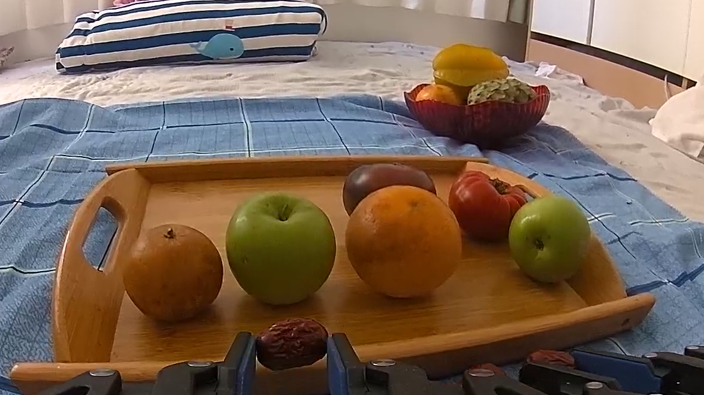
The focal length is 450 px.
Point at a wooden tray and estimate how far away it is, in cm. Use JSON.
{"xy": [93, 276], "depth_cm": 24.1}
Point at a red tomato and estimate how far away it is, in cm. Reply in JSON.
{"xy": [485, 203], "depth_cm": 31.0}
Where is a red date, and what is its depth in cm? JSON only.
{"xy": [292, 343], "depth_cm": 15.6}
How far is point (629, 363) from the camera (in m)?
0.16
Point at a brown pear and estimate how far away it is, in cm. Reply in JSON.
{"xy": [172, 273], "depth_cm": 21.7}
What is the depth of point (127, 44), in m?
1.03
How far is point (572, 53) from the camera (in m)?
1.25
